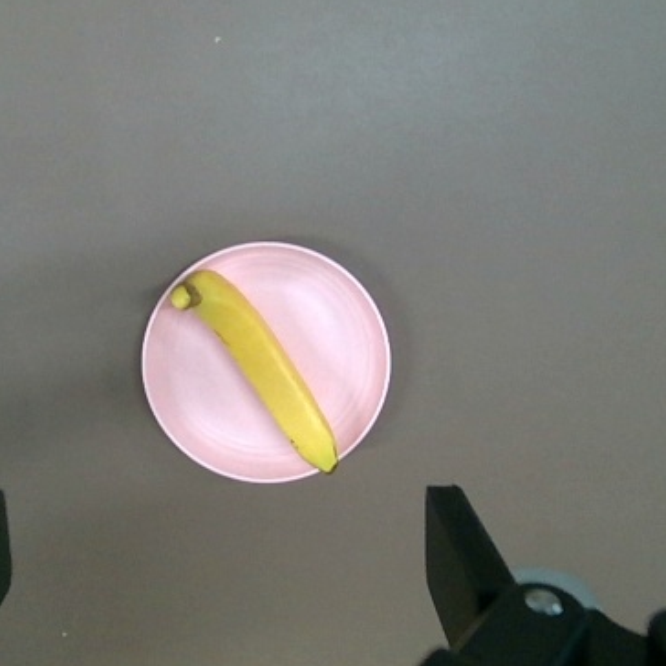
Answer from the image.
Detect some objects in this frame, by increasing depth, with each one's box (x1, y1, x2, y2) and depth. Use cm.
yellow banana: [170, 271, 338, 474]; 54.3 cm
pink plate: [143, 242, 390, 483]; 56.9 cm

